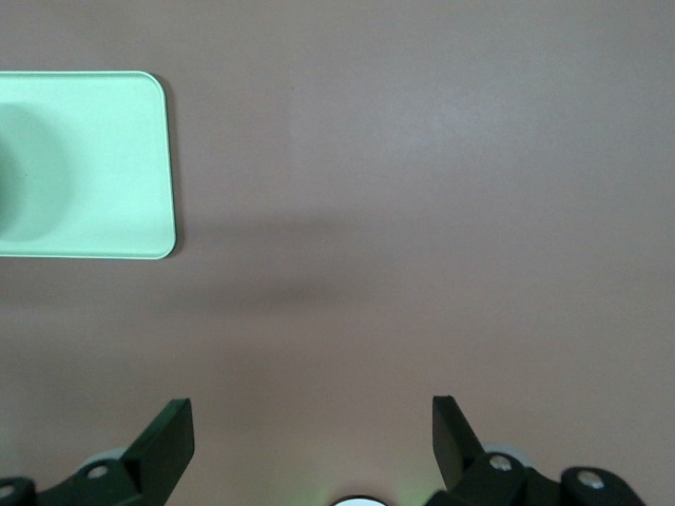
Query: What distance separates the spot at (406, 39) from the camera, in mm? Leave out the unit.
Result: 532
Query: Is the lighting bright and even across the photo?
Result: No, the light is soft and uneven, with faint shadows and a paler patch toward the upper right.
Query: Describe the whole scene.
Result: The camera looks down at a plain, greyish-brown surface that is mostly empty. A mint-green, rounded rectangular item is cut off by the left edge. Two black gripper fingers reach in from the bottom, with part of a pale, dark-rimmed round shape between them.
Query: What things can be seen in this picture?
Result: There is a mint-green tray-like item, two black gripper fingers with metal screws, and part of a pale rounded shape with a dark rim, all against a plain surface.
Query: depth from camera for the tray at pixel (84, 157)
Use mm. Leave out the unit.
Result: 592
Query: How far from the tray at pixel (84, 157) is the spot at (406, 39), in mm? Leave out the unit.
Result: 485
